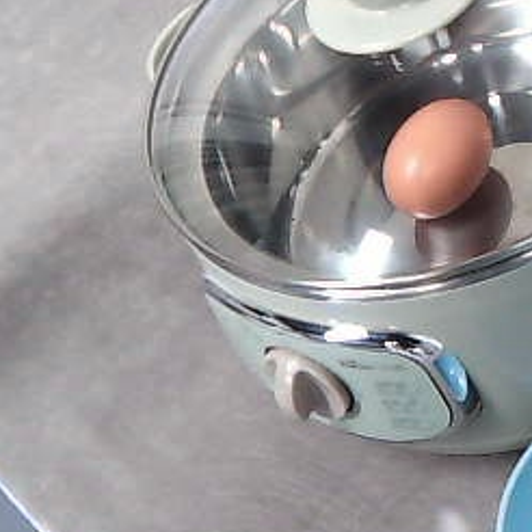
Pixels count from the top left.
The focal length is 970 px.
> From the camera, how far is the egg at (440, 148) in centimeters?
41.2 centimetres
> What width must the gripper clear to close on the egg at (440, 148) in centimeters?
5.4 centimetres
